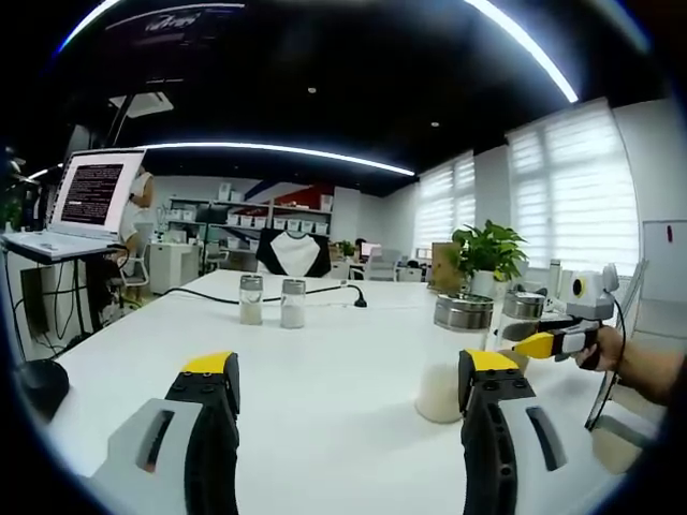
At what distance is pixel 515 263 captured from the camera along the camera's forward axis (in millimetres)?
1006

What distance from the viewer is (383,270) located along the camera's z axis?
290.1 centimetres

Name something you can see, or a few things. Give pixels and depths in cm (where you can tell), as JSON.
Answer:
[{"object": "potted plant", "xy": [491, 253], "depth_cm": 84.8}, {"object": "black cable", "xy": [361, 303]}, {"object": "laptop", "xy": [91, 199]}]

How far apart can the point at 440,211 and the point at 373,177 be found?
6.821 feet

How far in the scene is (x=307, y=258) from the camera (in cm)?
138.7

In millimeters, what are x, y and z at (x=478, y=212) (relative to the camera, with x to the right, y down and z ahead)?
(1763, -589, 2737)

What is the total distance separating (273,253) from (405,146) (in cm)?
311.6

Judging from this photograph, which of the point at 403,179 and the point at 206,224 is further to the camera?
the point at 403,179

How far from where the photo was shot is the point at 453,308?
0.555 ft

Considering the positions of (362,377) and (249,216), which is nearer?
(362,377)

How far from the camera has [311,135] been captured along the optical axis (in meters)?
3.298

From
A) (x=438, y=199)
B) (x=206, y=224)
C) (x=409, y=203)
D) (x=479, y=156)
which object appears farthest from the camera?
(x=409, y=203)

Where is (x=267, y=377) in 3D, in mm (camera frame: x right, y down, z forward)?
(-95, 139, 220)

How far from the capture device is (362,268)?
3.108m

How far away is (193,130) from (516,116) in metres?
4.829

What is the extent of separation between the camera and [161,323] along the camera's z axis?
273mm

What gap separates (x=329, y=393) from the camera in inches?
8.18

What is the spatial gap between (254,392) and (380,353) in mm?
202
